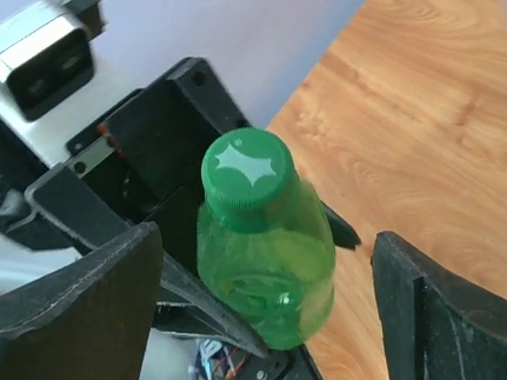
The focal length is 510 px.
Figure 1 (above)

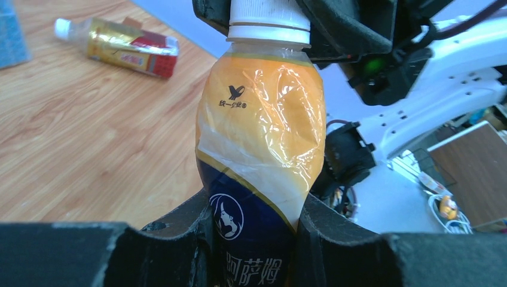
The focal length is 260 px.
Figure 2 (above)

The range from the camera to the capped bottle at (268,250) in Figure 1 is 17.7 cm.
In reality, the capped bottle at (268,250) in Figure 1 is 5.3 cm wide.
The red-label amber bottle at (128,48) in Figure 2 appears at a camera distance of 42.4 cm.
